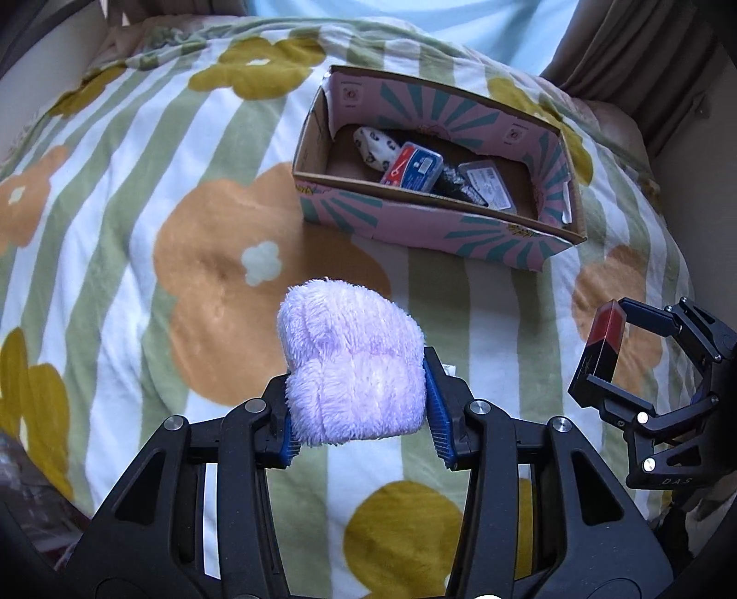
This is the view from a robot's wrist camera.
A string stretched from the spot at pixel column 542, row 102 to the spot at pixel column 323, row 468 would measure 32.2 inches.
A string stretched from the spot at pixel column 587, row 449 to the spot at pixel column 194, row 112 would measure 22.6 inches.
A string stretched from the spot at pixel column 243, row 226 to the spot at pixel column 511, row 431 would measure 13.0 inches.
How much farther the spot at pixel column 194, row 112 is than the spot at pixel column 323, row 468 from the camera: 4.5 inches.
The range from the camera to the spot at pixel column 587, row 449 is 2.0 inches.
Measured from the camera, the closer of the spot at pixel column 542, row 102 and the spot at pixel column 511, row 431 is the spot at pixel column 511, row 431.
